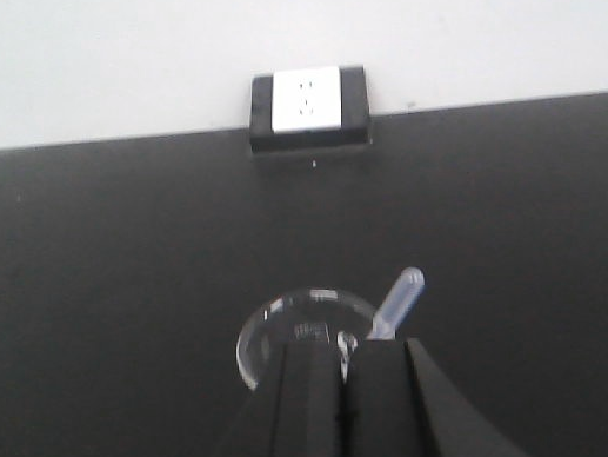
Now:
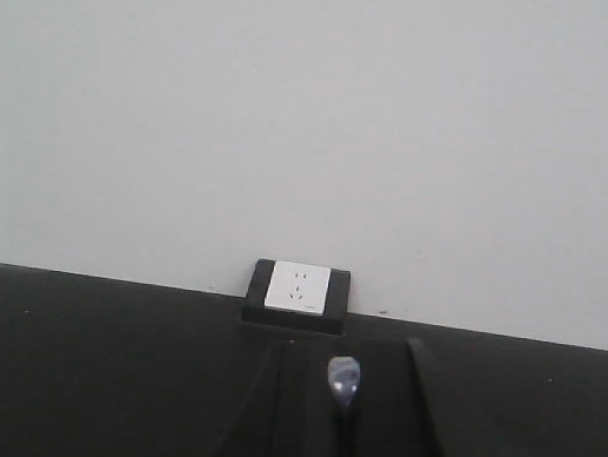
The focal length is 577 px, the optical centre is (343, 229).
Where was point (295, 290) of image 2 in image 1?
[304, 104]
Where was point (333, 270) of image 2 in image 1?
[342, 68]
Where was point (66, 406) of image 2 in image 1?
[82, 294]
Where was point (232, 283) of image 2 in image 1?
[232, 112]
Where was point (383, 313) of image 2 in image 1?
[412, 106]
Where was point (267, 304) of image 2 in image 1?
[276, 129]
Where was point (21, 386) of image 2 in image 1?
[30, 283]
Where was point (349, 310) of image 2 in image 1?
[372, 112]
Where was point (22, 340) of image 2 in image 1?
[22, 232]
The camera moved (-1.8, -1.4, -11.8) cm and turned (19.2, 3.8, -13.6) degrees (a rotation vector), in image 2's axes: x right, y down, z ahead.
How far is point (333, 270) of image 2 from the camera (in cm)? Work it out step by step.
Match in image 1: (342, 68)
Lens distortion: small
Corrected for the turn = (342, 68) rotated by (-19.2, -3.8, 13.6) degrees = (318, 263)
Disparity in x = 318 − 333 = -15 px
Pixels from centre = 318 − 343 = -25 px
Depth = (focal length × move right − pixels from centre × move ahead) / disparity = (577 × (-1.8) − (-25) × (-11.8)) / (-15) = (-1038.6 − 295) / (-15) = -1333.6 / (-15) = 88.9 cm
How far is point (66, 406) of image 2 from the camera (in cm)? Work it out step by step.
Match in image 1: (82, 294)
Lens distortion: small
Corrected for the turn = (82, 294) rotated by (-19.2, -3.8, 13.6) degrees = (-23, 430)
Disparity in x = -23 − 66 = -89 px
Pixels from centre = -23 − 343 = -366 px
Depth = (focal length × move right − pixels from centre × move ahead) / disparity = (577 × (-1.8) − (-366) × (-11.8)) / (-89) = (-1038.6 − 4318.8) / (-89) = -5357.4 / (-89) = 60.2 cm
